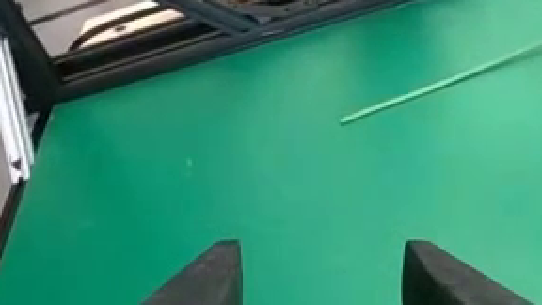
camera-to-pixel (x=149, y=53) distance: 631 mm
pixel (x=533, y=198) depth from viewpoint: 382 mm
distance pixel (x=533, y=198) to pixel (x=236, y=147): 231 mm
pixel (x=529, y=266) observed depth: 349 mm
